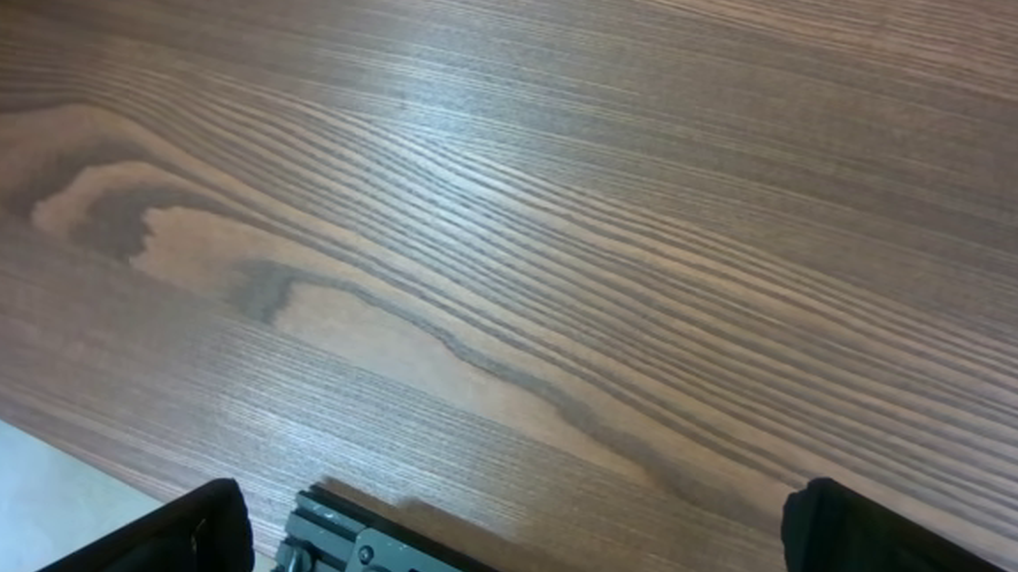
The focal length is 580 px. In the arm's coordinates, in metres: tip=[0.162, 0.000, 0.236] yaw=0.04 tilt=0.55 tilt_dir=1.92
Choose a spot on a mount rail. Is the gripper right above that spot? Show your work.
Mount rail: pixel (402, 569)
Going straight down, the gripper lands at: (603, 391)
Error right in the picture ≈ -0.116 m
Error up in the picture ≈ -0.104 m
Picture right, in the arm's axes = (cos(yaw), sin(yaw)) = (cos(0.04), sin(0.04)) = (0.999, 0.040)
Picture up, in the arm's axes = (-sin(yaw), cos(yaw)) = (-0.040, 0.999)
Move = error right * picture right + error up * picture up = -0.116 * (0.999, 0.040) + (-0.104) * (-0.040, 0.999) = (-0.112, -0.109) m
Target = tip + move = (0.162, 0.000) + (-0.112, -0.109) = (0.050, -0.109) m
Length of the move = sqrt((-0.112)^2 + (-0.109)^2) = 0.156 m
Lined up (within 0.02 m)? 0.156 >= 0.02, so no
